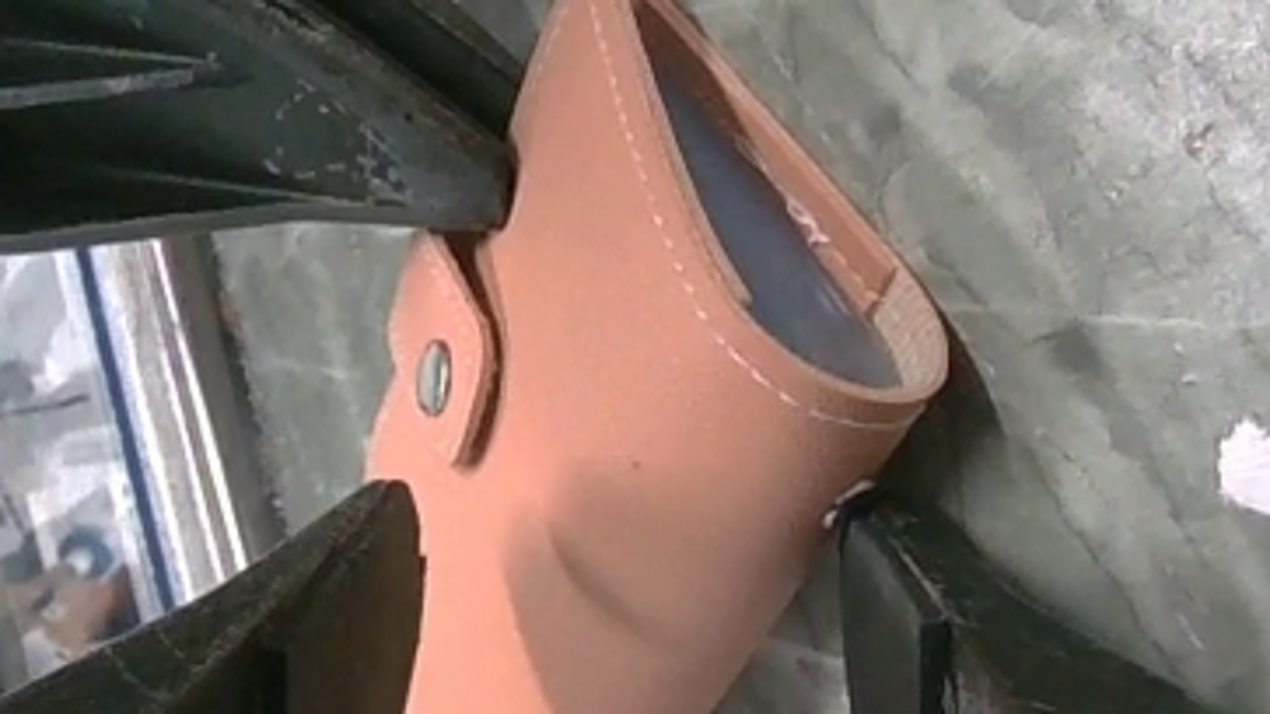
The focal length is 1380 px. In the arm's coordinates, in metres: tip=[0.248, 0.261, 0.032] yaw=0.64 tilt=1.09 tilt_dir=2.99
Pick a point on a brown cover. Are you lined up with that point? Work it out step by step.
Brown cover: pixel (628, 467)
Spot straight below the gripper: (652, 499)
Error right in the picture ≈ 0.000 m
Error up in the picture ≈ 0.005 m
Picture right, in the arm's axes = (cos(yaw), sin(yaw)) = (cos(0.64), sin(0.64)) = (0.802, 0.597)
Picture up, in the arm's axes = (-sin(yaw), cos(yaw)) = (-0.597, 0.802)
Move = error right * picture right + error up * picture up = 0.000 * (0.802, 0.597) + 0.005 * (-0.597, 0.802) = (-0.003, 0.004) m
Goal = tip + move = (0.248, 0.261) + (-0.003, 0.004) = (0.245, 0.265) m
Distance to move = sqrt((-0.003)^2 + 0.004^2) = 0.005 m
Lined up (within 0.02 m)? 0.005 < 0.02, so yes
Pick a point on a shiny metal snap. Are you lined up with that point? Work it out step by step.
Shiny metal snap: pixel (432, 386)
Spot straight below the gripper: (652, 499)
Error right in the picture ≈ -0.044 m
Error up in the picture ≈ 0.004 m
Picture right, in the arm's axes = (cos(yaw), sin(yaw)) = (cos(0.64), sin(0.64)) = (0.802, 0.597)
Picture up, in the arm's axes = (-sin(yaw), cos(yaw)) = (-0.597, 0.802)
Move = error right * picture right + error up * picture up = -0.044 * (0.802, 0.597) + 0.004 * (-0.597, 0.802) = (-0.038, -0.023) m
Goal = tip + move = (0.248, 0.261) + (-0.038, -0.023) = (0.210, 0.238) m
Distance to move = sqrt((-0.038)^2 + (-0.023)^2) = 0.044 m
Lined up (within 0.02 m)? 0.044 >= 0.02, so no
